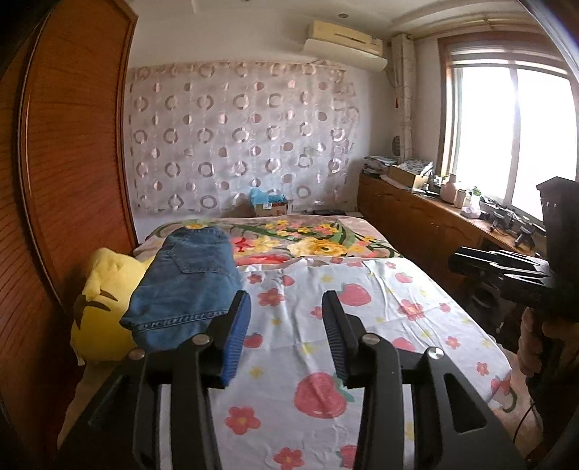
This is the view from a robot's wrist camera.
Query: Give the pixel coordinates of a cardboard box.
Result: <271, 206>
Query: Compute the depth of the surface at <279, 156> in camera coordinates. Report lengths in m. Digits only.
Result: 2.0
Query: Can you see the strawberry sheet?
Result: yep
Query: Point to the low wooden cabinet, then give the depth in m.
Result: <427, 217>, 1.5m
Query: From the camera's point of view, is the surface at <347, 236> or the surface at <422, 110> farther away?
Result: surface at <422, 110>
